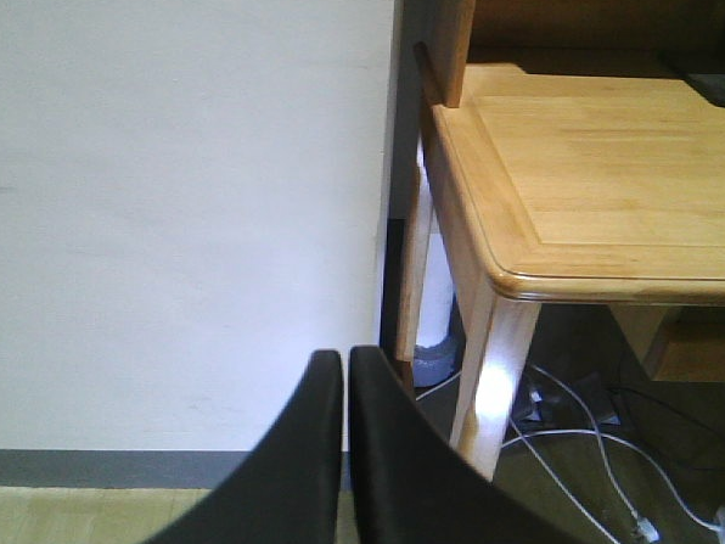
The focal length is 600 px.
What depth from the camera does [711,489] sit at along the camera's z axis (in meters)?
1.197

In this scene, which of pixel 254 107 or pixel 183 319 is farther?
pixel 183 319

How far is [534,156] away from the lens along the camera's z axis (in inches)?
23.36

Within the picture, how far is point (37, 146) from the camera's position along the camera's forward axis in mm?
691

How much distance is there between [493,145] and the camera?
0.609 meters

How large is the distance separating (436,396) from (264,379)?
503 mm

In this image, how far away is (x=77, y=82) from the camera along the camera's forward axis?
2.109 ft

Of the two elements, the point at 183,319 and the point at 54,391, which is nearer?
the point at 183,319

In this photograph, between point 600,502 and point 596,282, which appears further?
point 600,502

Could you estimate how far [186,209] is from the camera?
0.752m

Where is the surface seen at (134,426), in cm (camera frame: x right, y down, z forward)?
(-38.0, 25.7, 101.4)

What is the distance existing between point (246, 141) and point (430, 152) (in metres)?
0.219

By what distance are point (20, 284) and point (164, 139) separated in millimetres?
320

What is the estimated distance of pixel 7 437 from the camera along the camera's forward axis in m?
1.034

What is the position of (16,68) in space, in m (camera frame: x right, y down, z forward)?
(-0.372, -0.219, 0.631)

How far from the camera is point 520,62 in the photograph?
2.654 feet

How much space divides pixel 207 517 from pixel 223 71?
25.15 inches

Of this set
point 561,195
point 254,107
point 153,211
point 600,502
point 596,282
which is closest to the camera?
point 596,282

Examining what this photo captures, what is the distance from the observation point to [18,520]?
1.070 m

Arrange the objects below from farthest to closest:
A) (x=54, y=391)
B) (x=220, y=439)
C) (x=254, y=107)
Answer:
(x=220, y=439) > (x=54, y=391) > (x=254, y=107)

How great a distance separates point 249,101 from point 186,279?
0.280 m

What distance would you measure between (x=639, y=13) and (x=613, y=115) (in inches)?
10.12

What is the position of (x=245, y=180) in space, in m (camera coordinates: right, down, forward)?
(-0.143, -0.112, 0.727)
